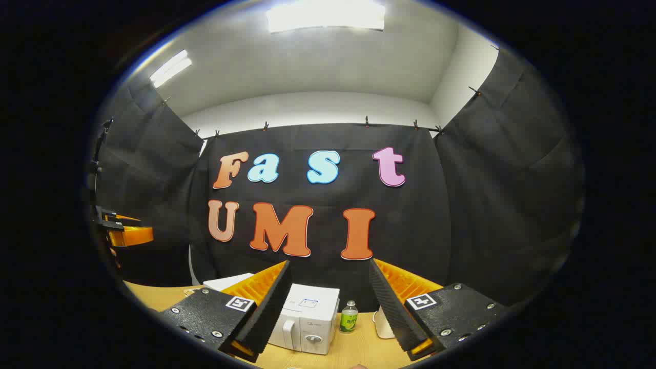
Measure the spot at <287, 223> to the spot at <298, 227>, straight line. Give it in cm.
Close to 6.4cm.

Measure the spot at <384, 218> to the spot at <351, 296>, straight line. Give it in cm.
Close to 50.2cm.

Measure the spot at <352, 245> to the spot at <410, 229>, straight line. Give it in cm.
Close to 31.5cm.

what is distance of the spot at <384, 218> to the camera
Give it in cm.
About 78.4cm from the camera.

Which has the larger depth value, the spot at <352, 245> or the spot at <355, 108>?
It would be the spot at <355, 108>.

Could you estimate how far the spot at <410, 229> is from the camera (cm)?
Estimated at 74.7cm.

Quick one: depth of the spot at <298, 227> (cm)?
80.0cm, roughly.

